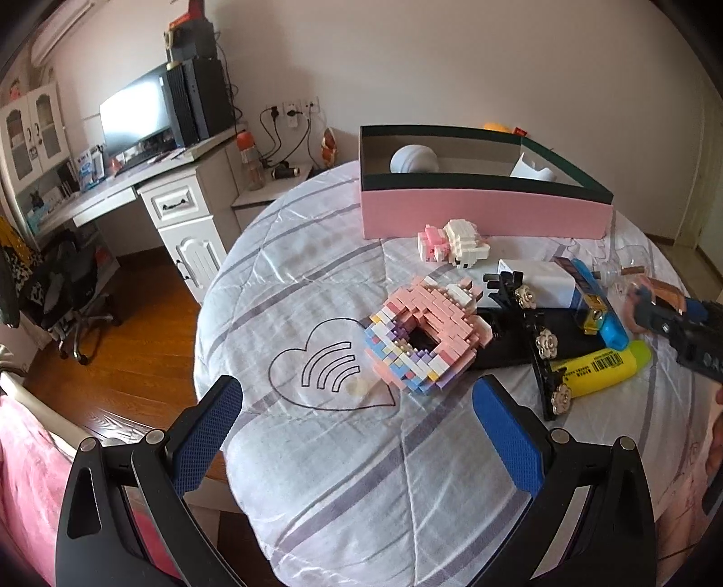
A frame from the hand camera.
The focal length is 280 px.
Taking depth into account, the point at (x=243, y=154) and the point at (x=419, y=197) are 101.8 cm apart.
From the camera's viewpoint, the farther of the point at (x=516, y=126) and the point at (x=255, y=337) is the point at (x=516, y=126).
For the point at (x=330, y=304) versus the point at (x=288, y=92), closer to the camera is the point at (x=330, y=304).
